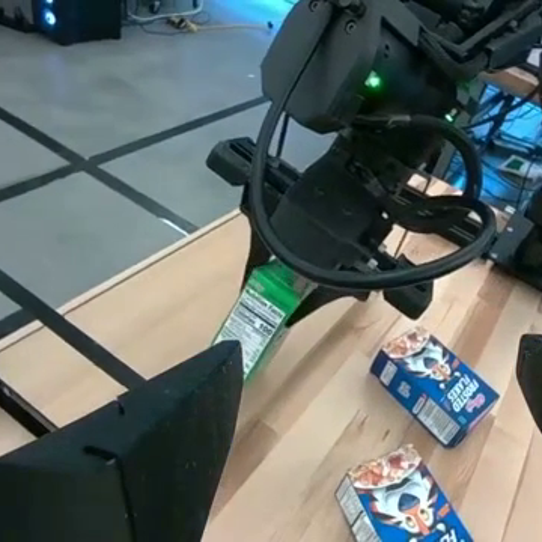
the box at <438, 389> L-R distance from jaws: 0.099 m right
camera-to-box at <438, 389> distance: 0.510 m
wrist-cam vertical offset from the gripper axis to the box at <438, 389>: 0.230 m down
